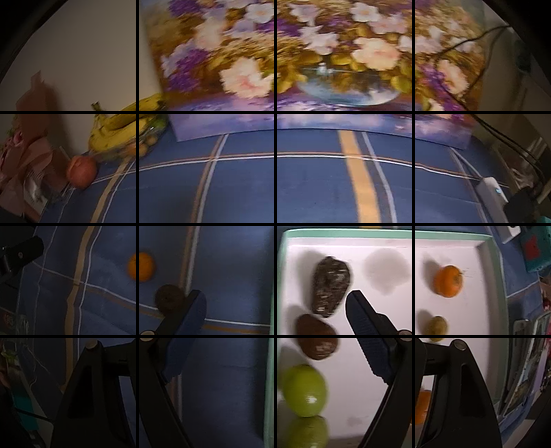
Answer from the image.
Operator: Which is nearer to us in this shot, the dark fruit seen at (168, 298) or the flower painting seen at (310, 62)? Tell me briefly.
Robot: The dark fruit is nearer the lens.
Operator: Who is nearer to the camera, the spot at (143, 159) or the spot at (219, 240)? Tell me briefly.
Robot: The spot at (219, 240) is nearer the lens.
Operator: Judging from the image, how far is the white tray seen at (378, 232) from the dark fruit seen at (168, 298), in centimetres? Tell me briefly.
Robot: The distance is about 22.1 cm.
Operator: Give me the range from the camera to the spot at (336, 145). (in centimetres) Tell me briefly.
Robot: Close to 29.1 cm.
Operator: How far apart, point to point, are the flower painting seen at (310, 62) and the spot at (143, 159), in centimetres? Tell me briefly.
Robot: It comes to 34.5 cm.
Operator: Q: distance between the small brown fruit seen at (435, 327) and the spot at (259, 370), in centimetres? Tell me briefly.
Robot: About 17.8 cm apart.
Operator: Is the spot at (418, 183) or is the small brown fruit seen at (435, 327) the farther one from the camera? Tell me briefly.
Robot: I'd go with the spot at (418, 183).
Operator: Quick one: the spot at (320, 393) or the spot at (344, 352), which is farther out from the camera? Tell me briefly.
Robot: I think the spot at (344, 352).
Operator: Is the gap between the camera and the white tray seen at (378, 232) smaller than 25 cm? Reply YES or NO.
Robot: YES.
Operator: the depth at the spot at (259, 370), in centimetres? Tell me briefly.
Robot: 17.2 cm from the camera.
